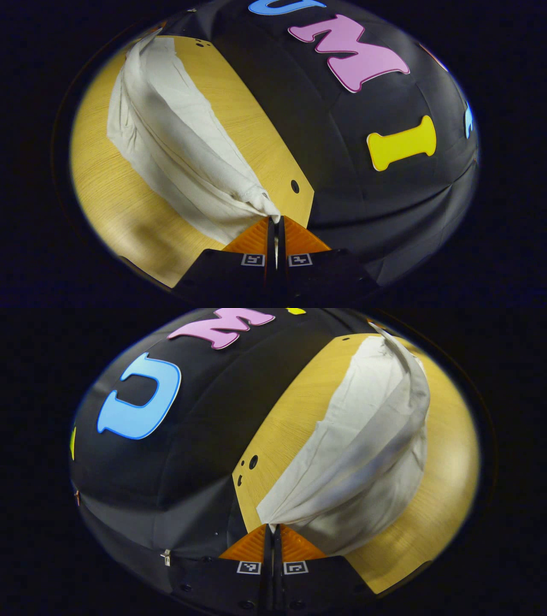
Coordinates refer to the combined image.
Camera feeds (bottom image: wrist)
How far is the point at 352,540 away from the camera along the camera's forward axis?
0.116 m

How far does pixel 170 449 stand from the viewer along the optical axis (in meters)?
0.431

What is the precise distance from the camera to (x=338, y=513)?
0.498 ft

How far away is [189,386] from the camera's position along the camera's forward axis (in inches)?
13.60

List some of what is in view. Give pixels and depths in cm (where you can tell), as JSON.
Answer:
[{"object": "white trousers", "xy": [363, 449]}, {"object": "black cloth booth wall", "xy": [179, 449], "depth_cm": 45.5}, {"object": "wooden table", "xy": [290, 419], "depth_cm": 38.8}]

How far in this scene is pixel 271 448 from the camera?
0.405m

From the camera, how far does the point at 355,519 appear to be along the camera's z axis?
0.128m

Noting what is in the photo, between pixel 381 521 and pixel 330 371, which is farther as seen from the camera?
pixel 330 371

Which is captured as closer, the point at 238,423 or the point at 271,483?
the point at 271,483

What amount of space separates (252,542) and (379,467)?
15.7 centimetres

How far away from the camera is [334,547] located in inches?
4.98

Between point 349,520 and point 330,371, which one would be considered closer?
point 349,520

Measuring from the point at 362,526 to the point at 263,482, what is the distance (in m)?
0.274

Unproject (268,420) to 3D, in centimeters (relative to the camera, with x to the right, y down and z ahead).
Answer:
(-2.1, -20.5, 54.2)

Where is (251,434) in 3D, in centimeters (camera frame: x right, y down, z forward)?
(-9.6, -14.6, 59.7)

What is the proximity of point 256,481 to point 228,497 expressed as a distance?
35.4 centimetres

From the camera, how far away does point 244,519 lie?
14.03 inches

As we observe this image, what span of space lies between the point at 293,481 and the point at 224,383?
46.3 cm
